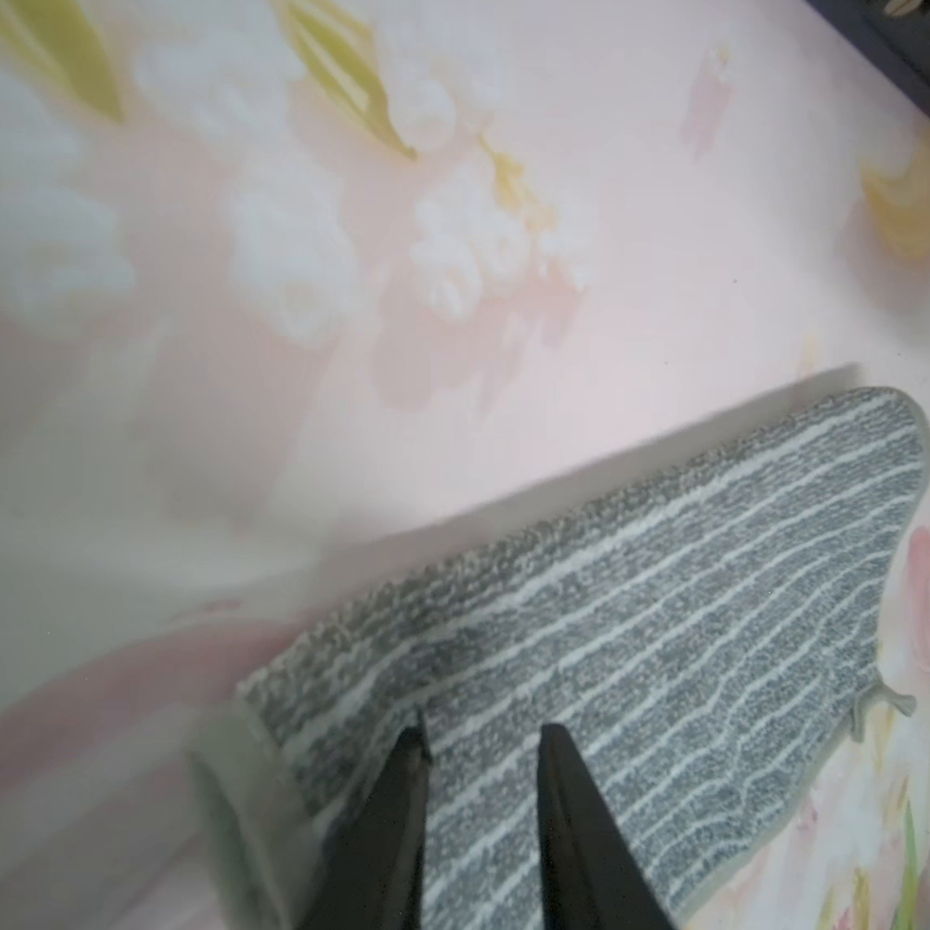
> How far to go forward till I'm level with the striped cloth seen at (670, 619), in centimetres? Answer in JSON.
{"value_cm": 5.7}
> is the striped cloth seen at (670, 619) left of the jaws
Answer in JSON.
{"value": false}
